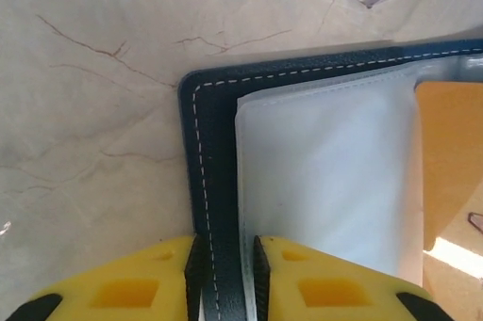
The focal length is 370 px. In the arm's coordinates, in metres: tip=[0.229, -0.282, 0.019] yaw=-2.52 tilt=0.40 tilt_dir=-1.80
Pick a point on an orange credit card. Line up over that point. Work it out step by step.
Orange credit card: at (476, 124)
Going straight down, the gripper lands at: (226, 253)
Error right in the picture ≈ 0.064 m
Error up in the picture ≈ 0.032 m
Picture right, in the arm's axes = (cos(yaw), sin(yaw)) = (cos(-2.52), sin(-2.52)) = (-0.813, -0.582)
Picture up, in the arm's axes = (-sin(yaw), cos(yaw)) = (0.582, -0.813)
Move = error right × picture right + error up × picture up = 0.064 × (-0.813, -0.582) + 0.032 × (0.582, -0.813) = (-0.033, -0.063) m
New position = tip + move = (0.229, -0.282) + (-0.033, -0.063) = (0.196, -0.345) m
Length of the move = √((-0.033)² + (-0.063)²) = 0.071 m
Already lined up (within 0.02 m)? 0.071 ≥ 0.02, so no
